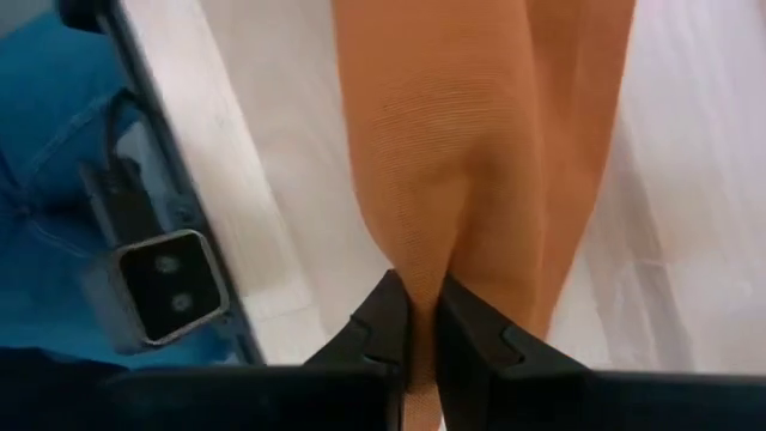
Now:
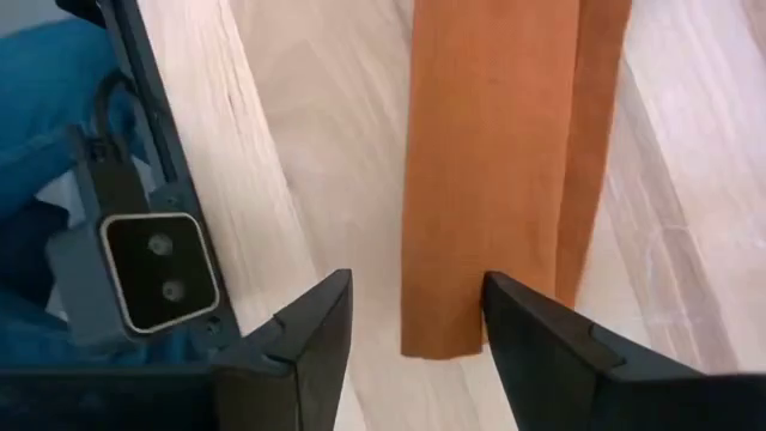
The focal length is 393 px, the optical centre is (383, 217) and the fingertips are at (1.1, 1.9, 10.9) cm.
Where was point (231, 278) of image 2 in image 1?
[237, 276]
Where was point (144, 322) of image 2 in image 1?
[156, 335]
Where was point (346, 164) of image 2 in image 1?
[321, 180]
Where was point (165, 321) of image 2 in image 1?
[175, 330]
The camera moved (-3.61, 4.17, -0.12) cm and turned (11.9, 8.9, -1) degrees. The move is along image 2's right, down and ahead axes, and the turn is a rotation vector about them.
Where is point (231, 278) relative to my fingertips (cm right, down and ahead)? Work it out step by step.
In image 1: (237, 276)
Lens distortion: small
Without the rotation = (237, 276) rotated by (-11.9, -8.9, 1) degrees = (149, 368)
Shift in y = 368 − 278 = 90 px
Pixels from centre = 368 − 217 = 151 px
Depth = (focal length × move down − pixels from centre × move ahead) / shift = (393 × 4.17 − 151 × (-0.12)) / 90 = (1638.81 − (-18.12)) / 90 = 1656.93 / 90 = 18.4 cm
Right of the camera = (x − centre x) × depth / focal length = (231 − 383) × 18.4 / 393 = -7.1 cm
Down from the camera = (y − centre y) × depth / focal length = (278 − 217) × 18.4 / 393 = 2.9 cm
Offset = (right, down, depth) − fingertips = (-7.1, 2.9, 18.4) − (1.1, 1.9, 10.9) = (-8.2, 1.0, 7.5) cm
Between the fingers? no
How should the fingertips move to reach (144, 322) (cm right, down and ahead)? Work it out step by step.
In image 1: (156, 335)
Lens distortion: small
Without the rotation = (156, 335) rotated by (-11.9, -8.9, 1) degrees = (34, 447)
Shift in y = 447 − 322 = 125 px
Pixels from centre = 447 − 217 = 230 px
Depth = (focal length × move down − pixels from centre × move ahead) / shift = (393 × 4.17 − 230 × (-0.12)) / 125 = (1638.81 − (-27.6)) / 125 = 1666.41 / 125 = 13.3 cm
Right of the camera ≈ -8.2 cm
Down from the camera ≈ 3.6 cm
Offset = (right, down, depth) − fingertips = (-8.2, 3.6, 13.3) − (1.1, 1.9, 10.9) = (-9.3, 1.7, 2.4) cm
Between the fingers? no
